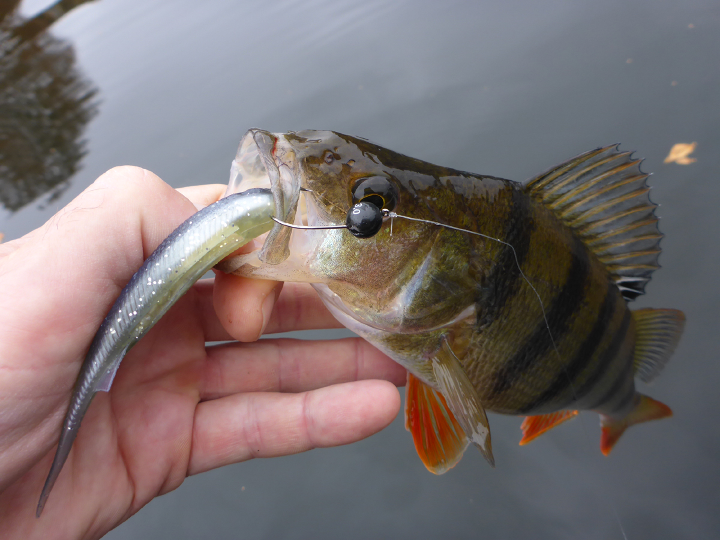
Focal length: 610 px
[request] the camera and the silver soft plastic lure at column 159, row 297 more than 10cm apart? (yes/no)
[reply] Yes.
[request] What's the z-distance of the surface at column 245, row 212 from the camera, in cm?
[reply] 17.1cm.
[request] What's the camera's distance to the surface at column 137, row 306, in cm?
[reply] 17.2cm.
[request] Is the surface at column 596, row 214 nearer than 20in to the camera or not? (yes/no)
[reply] Yes.
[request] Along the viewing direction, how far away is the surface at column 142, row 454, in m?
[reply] 0.222m.
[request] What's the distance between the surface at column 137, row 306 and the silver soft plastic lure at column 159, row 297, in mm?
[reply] 7mm.
